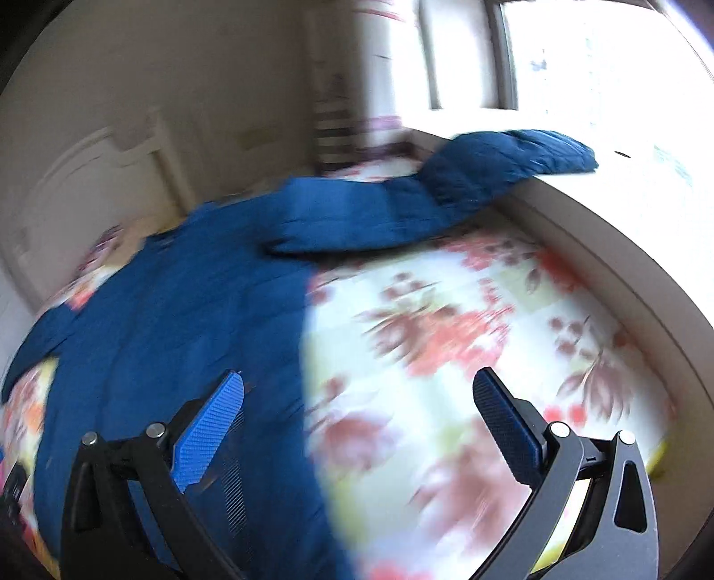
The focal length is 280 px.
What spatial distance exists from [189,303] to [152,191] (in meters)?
1.14

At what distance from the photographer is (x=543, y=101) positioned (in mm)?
551

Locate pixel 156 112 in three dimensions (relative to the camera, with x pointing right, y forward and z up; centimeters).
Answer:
(-87.2, 73.4, 78.8)

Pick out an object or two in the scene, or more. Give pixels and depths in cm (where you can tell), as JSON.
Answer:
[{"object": "floral bedspread", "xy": [446, 335], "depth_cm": 20.8}, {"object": "window ledge", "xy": [603, 210]}]

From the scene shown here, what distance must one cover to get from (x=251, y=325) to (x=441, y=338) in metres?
0.16

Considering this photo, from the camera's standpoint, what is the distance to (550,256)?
24.7 centimetres

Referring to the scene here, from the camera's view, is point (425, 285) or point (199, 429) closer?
point (199, 429)

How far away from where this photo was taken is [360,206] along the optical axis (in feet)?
1.04

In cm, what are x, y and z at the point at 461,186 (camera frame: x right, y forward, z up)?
(11.6, 28.1, 12.5)

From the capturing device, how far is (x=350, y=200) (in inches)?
12.80

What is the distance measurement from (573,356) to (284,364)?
0.756 feet

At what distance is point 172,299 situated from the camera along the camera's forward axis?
28.8cm

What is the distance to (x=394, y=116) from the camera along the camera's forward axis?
454mm

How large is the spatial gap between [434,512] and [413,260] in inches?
8.94

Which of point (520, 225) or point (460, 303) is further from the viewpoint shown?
point (520, 225)

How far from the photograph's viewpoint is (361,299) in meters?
0.25

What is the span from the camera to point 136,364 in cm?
22.0

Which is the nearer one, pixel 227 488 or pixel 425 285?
pixel 227 488
